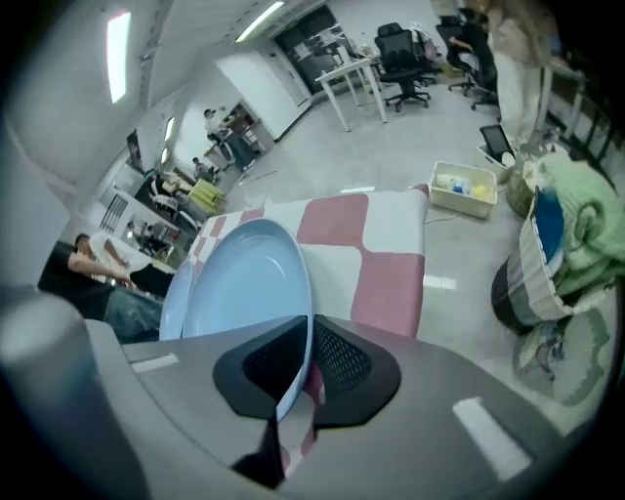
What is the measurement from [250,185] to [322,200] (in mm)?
2774

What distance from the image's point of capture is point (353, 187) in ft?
3.65

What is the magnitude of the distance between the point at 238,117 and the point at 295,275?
13.828ft

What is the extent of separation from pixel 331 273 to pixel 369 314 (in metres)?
0.05

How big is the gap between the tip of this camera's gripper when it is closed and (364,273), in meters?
0.06

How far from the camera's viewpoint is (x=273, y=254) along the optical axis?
148 mm

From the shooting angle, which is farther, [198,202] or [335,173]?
[198,202]

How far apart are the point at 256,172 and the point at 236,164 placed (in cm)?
107.0

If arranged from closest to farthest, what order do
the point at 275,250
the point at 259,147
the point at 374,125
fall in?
the point at 275,250
the point at 374,125
the point at 259,147

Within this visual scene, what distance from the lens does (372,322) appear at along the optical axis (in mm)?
97

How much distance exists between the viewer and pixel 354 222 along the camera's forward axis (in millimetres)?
146

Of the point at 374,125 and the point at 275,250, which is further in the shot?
the point at 374,125

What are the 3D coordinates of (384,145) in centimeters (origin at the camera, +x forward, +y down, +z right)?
(117.0, -95.5, 67.5)

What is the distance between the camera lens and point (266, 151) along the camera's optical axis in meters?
3.10

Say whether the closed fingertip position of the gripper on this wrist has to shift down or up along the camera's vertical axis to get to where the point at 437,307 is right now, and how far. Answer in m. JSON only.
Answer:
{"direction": "down", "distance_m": 0.225}

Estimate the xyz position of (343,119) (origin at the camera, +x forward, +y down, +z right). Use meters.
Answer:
(1.477, -1.549, 0.366)

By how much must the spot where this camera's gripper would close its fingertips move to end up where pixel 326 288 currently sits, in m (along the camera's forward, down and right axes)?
(0.025, -0.013, 0.019)

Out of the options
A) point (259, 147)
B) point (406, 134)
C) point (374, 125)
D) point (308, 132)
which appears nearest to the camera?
point (406, 134)

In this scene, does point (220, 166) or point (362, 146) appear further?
point (220, 166)

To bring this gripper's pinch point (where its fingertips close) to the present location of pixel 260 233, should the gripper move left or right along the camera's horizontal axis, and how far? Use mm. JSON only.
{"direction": "left", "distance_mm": 52}

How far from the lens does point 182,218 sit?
2.00 meters

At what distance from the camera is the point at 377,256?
0.12m

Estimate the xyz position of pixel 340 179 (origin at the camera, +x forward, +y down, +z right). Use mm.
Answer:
(1242, -589, 239)

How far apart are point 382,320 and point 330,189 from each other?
4.163 ft

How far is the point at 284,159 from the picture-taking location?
86.67 inches

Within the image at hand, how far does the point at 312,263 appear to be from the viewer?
14.7 cm

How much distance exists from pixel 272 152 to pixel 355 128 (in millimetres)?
1905
